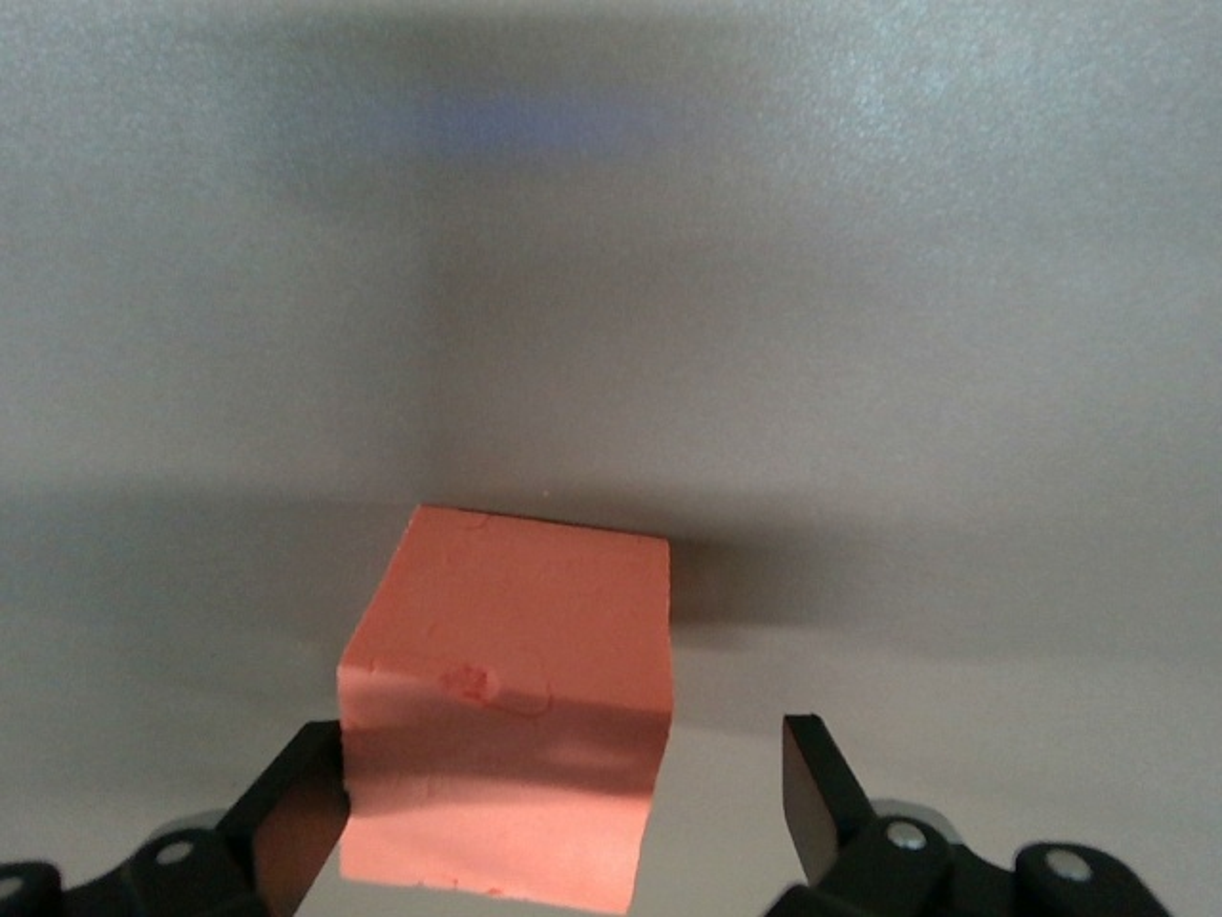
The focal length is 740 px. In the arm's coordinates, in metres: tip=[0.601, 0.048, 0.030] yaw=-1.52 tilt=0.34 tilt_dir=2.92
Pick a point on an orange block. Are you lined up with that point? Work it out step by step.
Orange block: pixel (510, 713)
Where the gripper would land: (567, 730)
Error right in the picture ≈ -0.007 m
Error up in the picture ≈ 0.024 m
Picture right, in the arm's axes = (cos(yaw), sin(yaw)) = (cos(-1.52), sin(-1.52)) = (0.051, -0.999)
Picture up, in the arm's axes = (-sin(yaw), cos(yaw)) = (0.999, 0.051)
Move = error right × picture right + error up × picture up = -0.007 × (0.051, -0.999) + 0.024 × (0.999, 0.051) = (0.024, 0.008) m
Goal = tip + move = (0.601, 0.048) + (0.024, 0.008) = (0.625, 0.056) m
Distance to move = √(0.024² + 0.008²) = 0.025 m
Lined up (within 0.02 m)? 0.025 ≥ 0.02, so no
